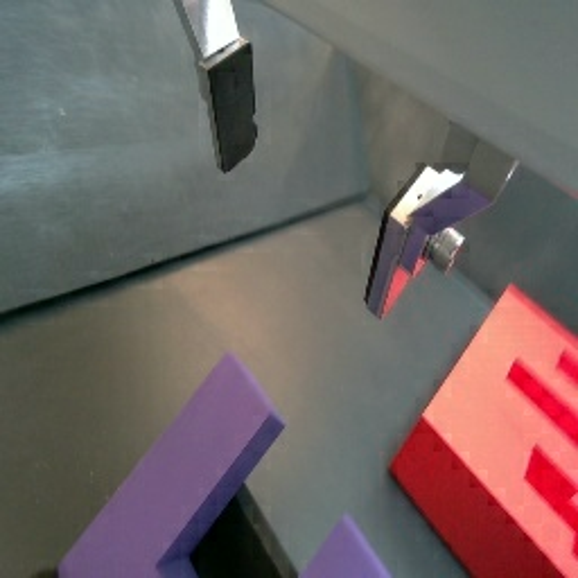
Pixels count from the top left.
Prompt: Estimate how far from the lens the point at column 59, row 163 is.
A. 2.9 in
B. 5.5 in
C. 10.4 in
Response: C

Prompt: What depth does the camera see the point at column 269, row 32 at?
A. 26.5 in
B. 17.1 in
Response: B

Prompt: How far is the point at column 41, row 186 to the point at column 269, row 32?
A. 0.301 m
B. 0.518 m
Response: A

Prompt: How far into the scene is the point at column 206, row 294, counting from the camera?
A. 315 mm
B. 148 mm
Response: A

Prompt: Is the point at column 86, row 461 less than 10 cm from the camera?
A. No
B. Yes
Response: A

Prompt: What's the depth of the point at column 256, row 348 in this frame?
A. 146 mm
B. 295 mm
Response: B

